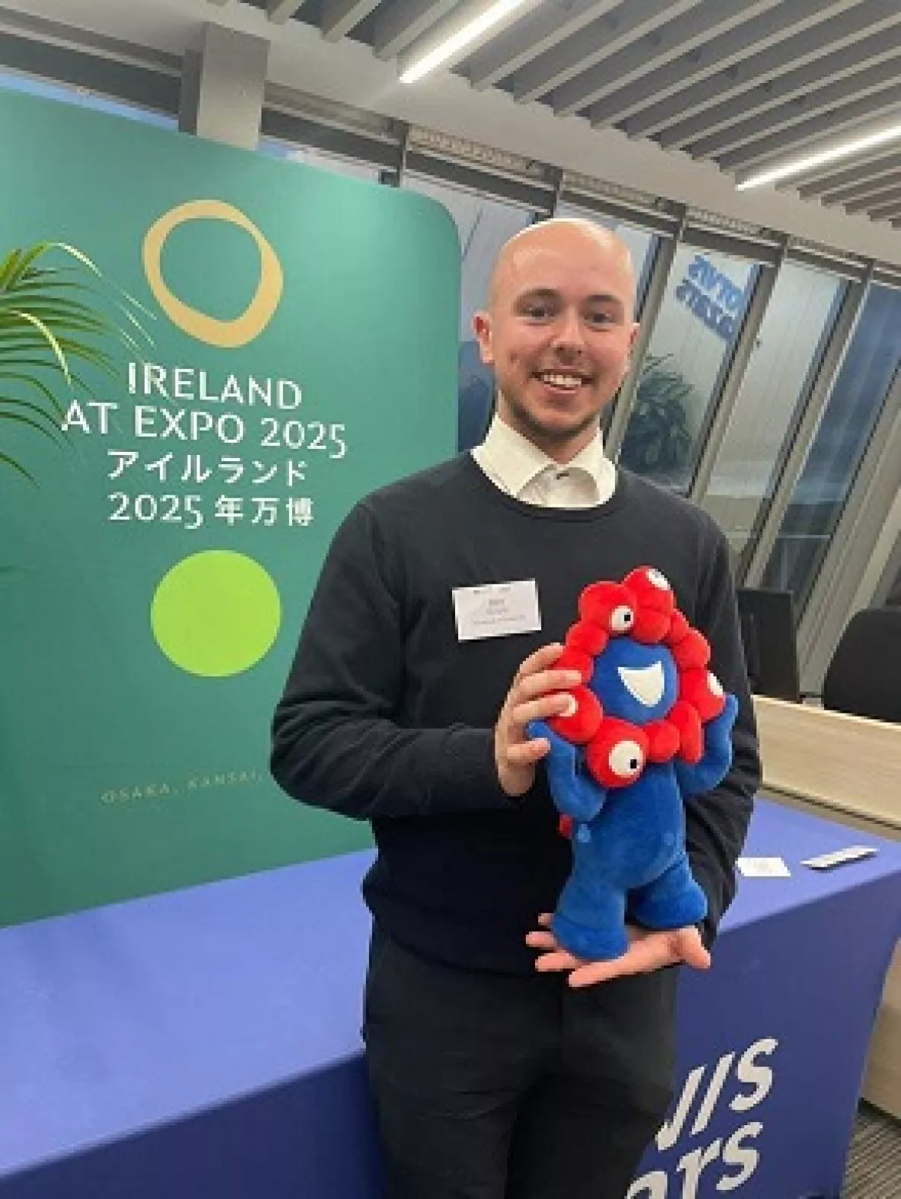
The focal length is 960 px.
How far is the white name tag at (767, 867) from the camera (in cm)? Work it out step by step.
Endpoints: (737, 867), (788, 867)
True span: about 10.5 cm
Apparent span = 788 - 737 = 51 px
Distance = focal length * true span / apparent span = 960 * 10.5 / 51 = 197.6 cm
